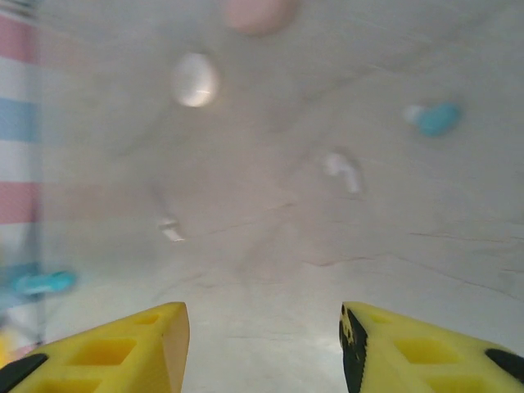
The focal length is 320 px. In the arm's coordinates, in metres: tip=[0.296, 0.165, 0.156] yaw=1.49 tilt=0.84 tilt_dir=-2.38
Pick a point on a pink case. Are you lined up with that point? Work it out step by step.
Pink case: pixel (258, 12)
Going straight down, the gripper lands at: (405, 262)
Error right in the image ≈ -0.087 m
Error up in the image ≈ 0.184 m
Image right, in the arm's axes = (cos(yaw), sin(yaw)) = (cos(1.49), sin(1.49)) = (0.081, 0.997)
Image up, in the arm's axes = (-sin(yaw), cos(yaw)) = (-0.997, 0.081)
Move = error right × image right + error up × image up = -0.087 × (0.081, 0.997) + 0.184 × (-0.997, 0.081) = (-0.190, -0.072) m
Target = tip + move = (0.296, 0.165) + (-0.190, -0.072) = (0.106, 0.093) m
Distance to move = √((-0.190)² + (-0.072)²) = 0.203 m
Lined up (within 0.02 m)? 0.203 ≥ 0.02, so no
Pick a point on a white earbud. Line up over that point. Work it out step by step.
White earbud: pixel (344, 172)
Going straight down, the gripper lands at: (405, 262)
Error right in the image ≈ -0.037 m
Error up in the image ≈ 0.060 m
Image right, in the arm's axes = (cos(yaw), sin(yaw)) = (cos(1.49), sin(1.49)) = (0.081, 0.997)
Image up, in the arm's axes = (-sin(yaw), cos(yaw)) = (-0.997, 0.081)
Move = error right × image right + error up × image up = -0.037 × (0.081, 0.997) + 0.060 × (-0.997, 0.081) = (-0.063, -0.032) m
Target = tip + move = (0.296, 0.165) + (-0.063, -0.032) = (0.233, 0.133) m
Distance to move = √((-0.063)² + (-0.032)²) = 0.071 m
Lined up before the move (within 0.02 m)? 0.071 ≥ 0.02, so no
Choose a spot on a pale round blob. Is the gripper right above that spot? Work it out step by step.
Pale round blob: pixel (195, 79)
Going straight down, the gripper lands at: (405, 262)
Error right in the image ≈ -0.169 m
Error up in the image ≈ 0.157 m
Image right, in the arm's axes = (cos(yaw), sin(yaw)) = (cos(1.49), sin(1.49)) = (0.081, 0.997)
Image up, in the arm's axes = (-sin(yaw), cos(yaw)) = (-0.997, 0.081)
Move = error right × image right + error up × image up = -0.169 × (0.081, 0.997) + 0.157 × (-0.997, 0.081) = (-0.170, -0.156) m
Target = tip + move = (0.296, 0.165) + (-0.170, -0.156) = (0.126, 0.009) m
Distance to move = √((-0.170)² + (-0.156)²) = 0.231 m
Lined up (within 0.02 m)? 0.231 ≥ 0.02, so no
